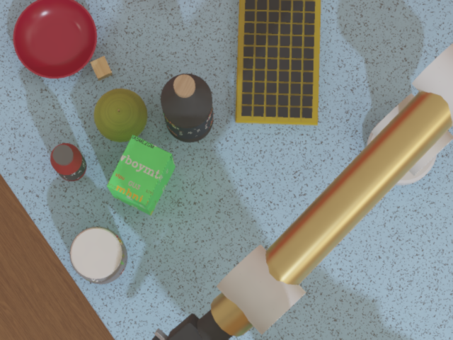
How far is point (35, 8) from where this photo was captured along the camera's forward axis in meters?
2.58

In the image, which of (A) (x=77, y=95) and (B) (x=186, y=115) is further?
(A) (x=77, y=95)

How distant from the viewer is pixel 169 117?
7.823ft

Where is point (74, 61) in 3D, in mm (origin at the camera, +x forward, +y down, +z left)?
(2578, -172, 240)

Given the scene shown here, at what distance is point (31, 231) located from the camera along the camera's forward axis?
348.2 centimetres

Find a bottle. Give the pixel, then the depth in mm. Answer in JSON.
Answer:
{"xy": [68, 161], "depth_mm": 2427}

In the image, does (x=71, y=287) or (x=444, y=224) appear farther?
(x=71, y=287)

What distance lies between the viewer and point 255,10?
8.472 ft

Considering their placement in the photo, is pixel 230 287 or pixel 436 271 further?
pixel 436 271

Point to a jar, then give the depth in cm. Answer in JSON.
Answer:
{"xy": [98, 255], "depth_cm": 244.5}

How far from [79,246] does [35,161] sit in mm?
192

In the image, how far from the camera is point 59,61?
2.58 metres

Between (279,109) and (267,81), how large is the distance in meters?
0.05

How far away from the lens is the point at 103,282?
251.0 cm

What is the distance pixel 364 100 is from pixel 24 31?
1.800 ft

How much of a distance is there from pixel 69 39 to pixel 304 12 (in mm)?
375

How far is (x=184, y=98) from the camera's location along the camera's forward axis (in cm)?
229.8

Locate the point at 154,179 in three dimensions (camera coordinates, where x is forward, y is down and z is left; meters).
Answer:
(2.404, 0.014, 0.106)

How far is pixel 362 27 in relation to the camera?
259.3 cm
